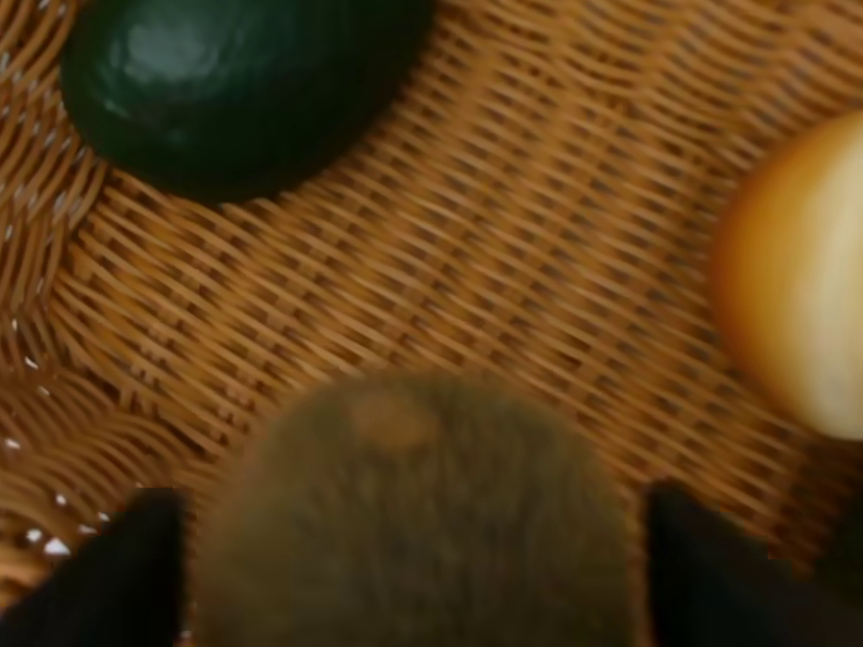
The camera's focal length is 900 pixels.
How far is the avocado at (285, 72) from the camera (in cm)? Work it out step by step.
Real span ≈ 7.5 cm
Opposite edges: (61, 72), (409, 72)
Span in pixels = 409 - 61 = 348 px
Distance = focal length * real span / span in pixels = 900 * 7.5 / 348 = 19.4 cm
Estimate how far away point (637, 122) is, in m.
0.21
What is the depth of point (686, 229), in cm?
20.6
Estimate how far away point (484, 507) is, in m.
0.11
